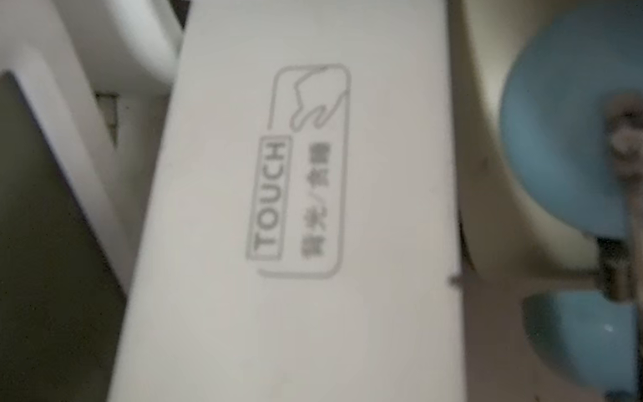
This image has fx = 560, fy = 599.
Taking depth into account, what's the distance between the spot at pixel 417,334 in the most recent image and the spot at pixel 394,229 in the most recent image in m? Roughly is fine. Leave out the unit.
0.01
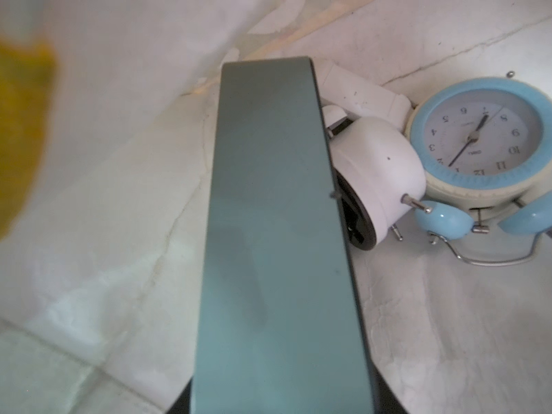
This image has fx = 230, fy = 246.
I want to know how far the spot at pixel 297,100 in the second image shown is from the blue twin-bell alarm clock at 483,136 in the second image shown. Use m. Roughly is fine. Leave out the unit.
0.13
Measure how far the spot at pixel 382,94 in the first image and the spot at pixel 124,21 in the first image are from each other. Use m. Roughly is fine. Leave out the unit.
0.04
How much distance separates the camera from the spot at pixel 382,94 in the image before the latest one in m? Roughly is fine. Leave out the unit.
0.07
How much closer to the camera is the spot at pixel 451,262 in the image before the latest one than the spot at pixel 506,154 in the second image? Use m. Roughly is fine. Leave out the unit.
0.06
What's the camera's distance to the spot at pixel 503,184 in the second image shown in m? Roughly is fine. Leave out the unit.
0.12
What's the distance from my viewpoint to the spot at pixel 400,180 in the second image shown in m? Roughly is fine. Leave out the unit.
0.13
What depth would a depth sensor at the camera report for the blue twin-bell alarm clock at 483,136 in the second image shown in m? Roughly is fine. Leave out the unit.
0.14
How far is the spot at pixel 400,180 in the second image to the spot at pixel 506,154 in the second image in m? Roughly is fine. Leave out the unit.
0.07
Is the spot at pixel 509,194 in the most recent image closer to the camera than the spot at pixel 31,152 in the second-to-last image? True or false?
false
